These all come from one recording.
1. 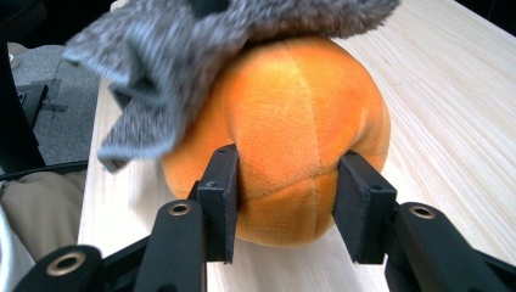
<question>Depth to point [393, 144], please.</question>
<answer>The estimated depth of point [393, 144] from the camera is 25 centimeters.</answer>
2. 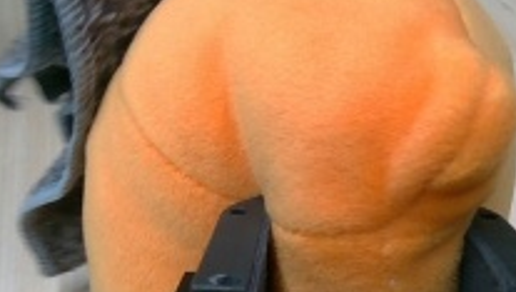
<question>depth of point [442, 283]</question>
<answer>Point [442, 283] has a depth from the camera of 8 centimeters.</answer>
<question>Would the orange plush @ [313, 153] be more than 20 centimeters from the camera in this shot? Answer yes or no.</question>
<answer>no</answer>
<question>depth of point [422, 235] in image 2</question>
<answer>Looking through the camera, point [422, 235] in image 2 is about 8 centimeters away.</answer>
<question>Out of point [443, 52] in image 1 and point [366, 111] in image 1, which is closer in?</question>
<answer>Of point [443, 52] in image 1 and point [366, 111] in image 1, the lower depth value goes to point [366, 111] in image 1.</answer>
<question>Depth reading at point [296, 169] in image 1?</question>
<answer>The distance between the lens and point [296, 169] in image 1 is 8 centimeters.</answer>
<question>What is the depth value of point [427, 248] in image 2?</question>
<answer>Point [427, 248] in image 2 has a depth from the camera of 8 centimeters.</answer>
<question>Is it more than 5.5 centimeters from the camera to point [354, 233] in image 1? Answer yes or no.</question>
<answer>yes</answer>
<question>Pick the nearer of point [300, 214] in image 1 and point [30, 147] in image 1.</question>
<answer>Of point [300, 214] in image 1 and point [30, 147] in image 1, the shallower in depth is point [300, 214] in image 1.</answer>
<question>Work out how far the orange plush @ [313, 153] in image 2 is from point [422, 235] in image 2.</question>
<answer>Going straight from the orange plush @ [313, 153] in image 2 to point [422, 235] in image 2 covers 2 centimeters.</answer>
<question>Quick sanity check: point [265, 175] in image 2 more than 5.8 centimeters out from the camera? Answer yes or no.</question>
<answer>yes</answer>
